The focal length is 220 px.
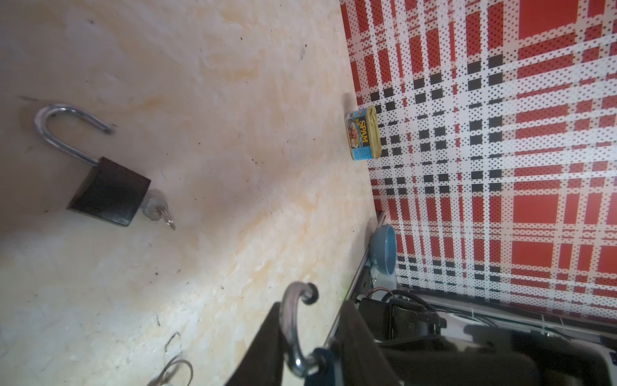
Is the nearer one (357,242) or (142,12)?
(142,12)

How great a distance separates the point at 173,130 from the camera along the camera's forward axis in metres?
0.17

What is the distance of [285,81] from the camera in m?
0.29

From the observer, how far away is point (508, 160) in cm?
47.0

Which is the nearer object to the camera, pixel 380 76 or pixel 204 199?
pixel 204 199

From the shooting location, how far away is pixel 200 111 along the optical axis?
189 millimetres

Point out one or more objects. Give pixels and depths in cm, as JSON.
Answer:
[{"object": "blue bowl", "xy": [384, 250], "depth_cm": 49.8}, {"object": "key", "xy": [156, 206], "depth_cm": 15.4}]

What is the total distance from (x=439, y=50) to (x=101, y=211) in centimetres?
58.1

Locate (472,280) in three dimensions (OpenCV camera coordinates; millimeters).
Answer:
(451, 237, 616)

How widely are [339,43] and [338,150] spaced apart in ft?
0.69

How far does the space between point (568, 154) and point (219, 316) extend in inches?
25.53

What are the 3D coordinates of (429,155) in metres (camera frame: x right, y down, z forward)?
(0.289, -0.082, 0.542)

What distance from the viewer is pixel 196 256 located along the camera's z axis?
181 mm

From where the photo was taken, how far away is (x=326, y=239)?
0.36 m

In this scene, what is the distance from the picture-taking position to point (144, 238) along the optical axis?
152mm

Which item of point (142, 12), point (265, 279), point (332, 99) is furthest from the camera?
point (332, 99)

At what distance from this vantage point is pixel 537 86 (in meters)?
0.41

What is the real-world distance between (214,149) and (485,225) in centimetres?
63.4
